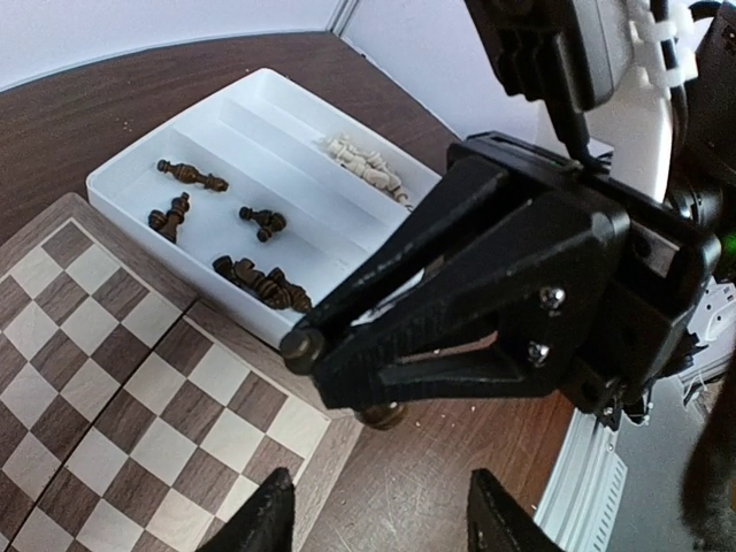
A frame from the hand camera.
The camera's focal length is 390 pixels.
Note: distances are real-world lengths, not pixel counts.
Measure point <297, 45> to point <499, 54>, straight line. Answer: ~0.598m
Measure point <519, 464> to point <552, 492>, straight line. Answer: ~0.056m
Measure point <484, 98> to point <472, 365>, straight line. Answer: ~0.636m
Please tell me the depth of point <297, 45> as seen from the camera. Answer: ~0.546m
